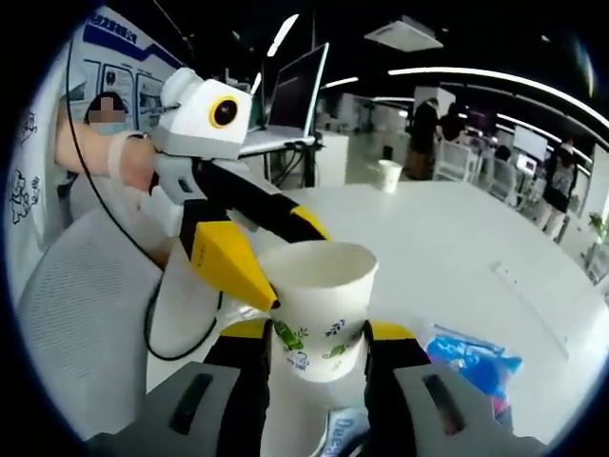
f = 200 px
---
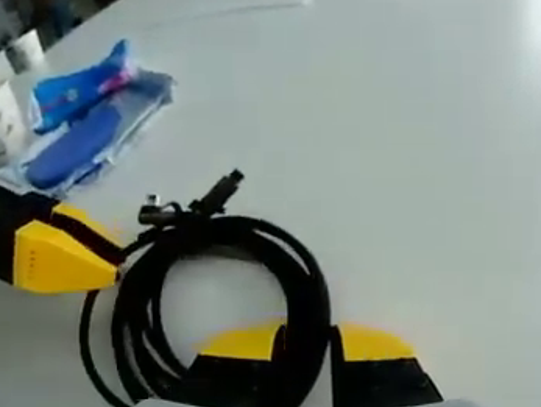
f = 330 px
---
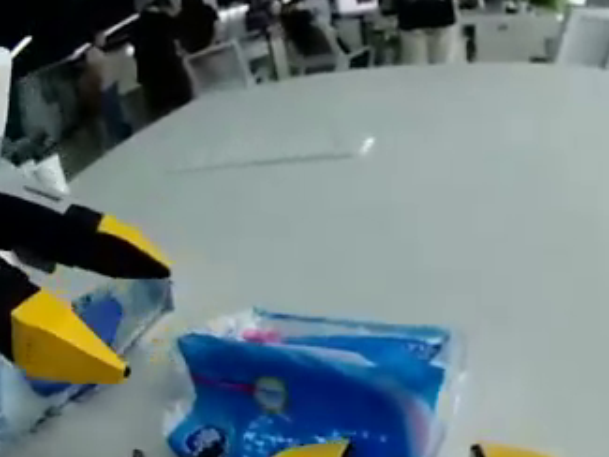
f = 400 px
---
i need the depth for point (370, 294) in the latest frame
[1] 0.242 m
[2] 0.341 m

1

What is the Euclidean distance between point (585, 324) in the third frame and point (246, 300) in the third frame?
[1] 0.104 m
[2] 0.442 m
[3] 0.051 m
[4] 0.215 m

4

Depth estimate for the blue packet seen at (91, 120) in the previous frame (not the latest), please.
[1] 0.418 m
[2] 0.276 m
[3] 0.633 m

2

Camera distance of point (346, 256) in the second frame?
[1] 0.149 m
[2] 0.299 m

1

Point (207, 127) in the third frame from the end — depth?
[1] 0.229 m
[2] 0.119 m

2

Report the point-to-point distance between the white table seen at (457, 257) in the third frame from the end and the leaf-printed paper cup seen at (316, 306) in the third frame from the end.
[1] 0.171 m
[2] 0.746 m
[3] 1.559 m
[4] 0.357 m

4

